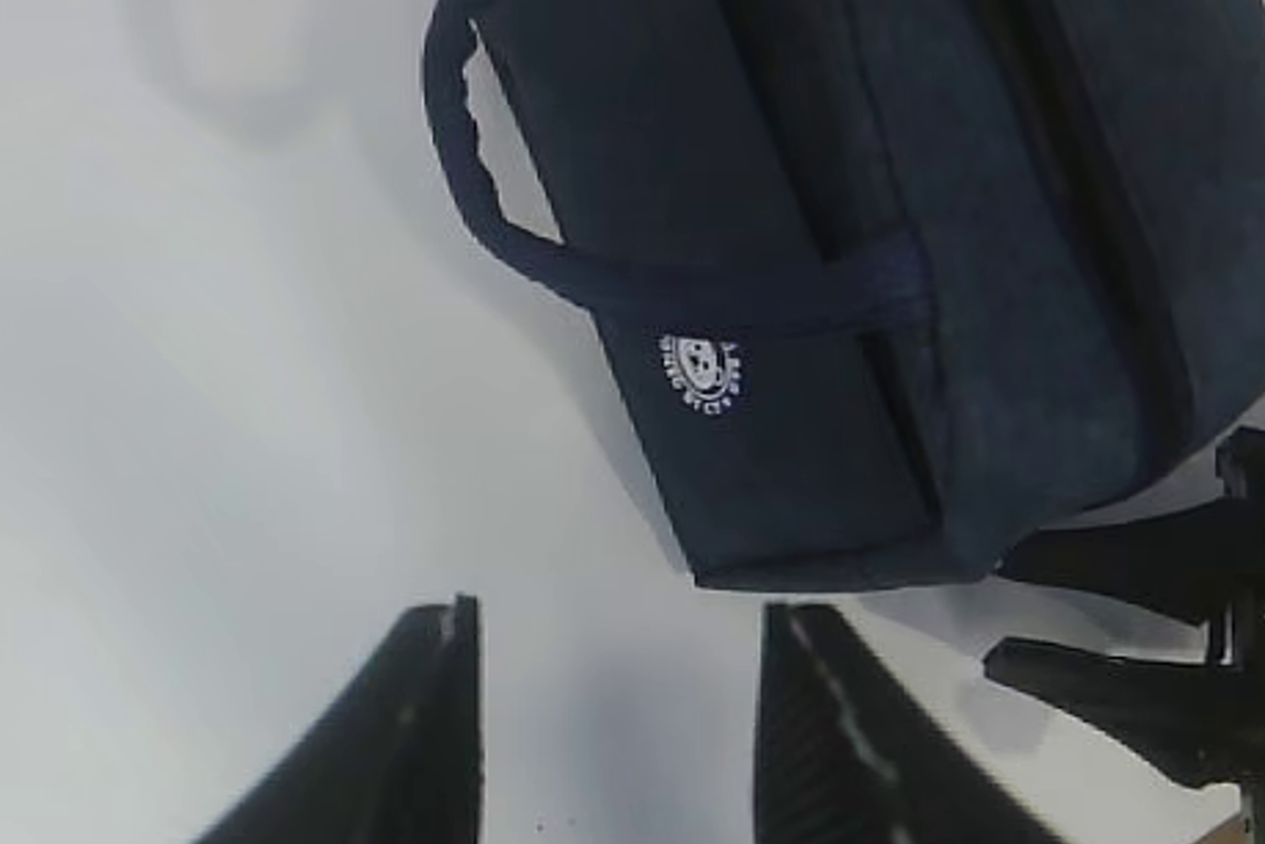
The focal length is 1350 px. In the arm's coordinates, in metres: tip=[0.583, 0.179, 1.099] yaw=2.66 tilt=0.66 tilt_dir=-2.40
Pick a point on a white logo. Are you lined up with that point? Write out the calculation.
White logo: pixel (704, 370)
Where the gripper would land if it went straight down: (347, 710)
Gap right in the picture ≈ 0.077 m
Gap up in the picture ≈ 0.085 m
Picture right, in the arm's axes = (cos(yaw), sin(yaw)) = (cos(2.66), sin(2.66)) = (-0.886, 0.463)
Picture up, in the arm's axes = (-sin(yaw), cos(yaw)) = (-0.463, -0.886)
Move = gap right · picture right + gap up · picture up = 0.077 · (-0.886, 0.463) + 0.085 · (-0.463, -0.886) = (-0.108, -0.040) m
Goal = tip + move = (0.583, 0.179) + (-0.108, -0.040) = (0.475, 0.139) m
Length of the move = √((-0.108)² + (-0.040)²) = 0.115 m
Lined up (within 0.02 m)? 0.115 ≥ 0.02, so no
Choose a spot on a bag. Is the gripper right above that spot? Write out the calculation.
Bag: pixel (943, 183)
Where the gripper would land if it went straight down: (347, 710)
Gap right in the picture ≈ 0.103 m
Gap up in the picture ≈ 0.109 m
Picture right, in the arm's axes = (cos(yaw), sin(yaw)) = (cos(2.66), sin(2.66)) = (-0.886, 0.463)
Picture up, in the arm's axes = (-sin(yaw), cos(yaw)) = (-0.463, -0.886)
Move = gap right · picture right + gap up · picture up = 0.103 · (-0.886, 0.463) + 0.109 · (-0.463, -0.886) = (-0.142, -0.049) m
Goal = tip + move = (0.583, 0.179) + (-0.142, -0.049) = (0.441, 0.130) m
Length of the move = √((-0.142)² + (-0.049)²) = 0.150 m
Lined up (within 0.02 m)? 0.150 ≥ 0.02, so no
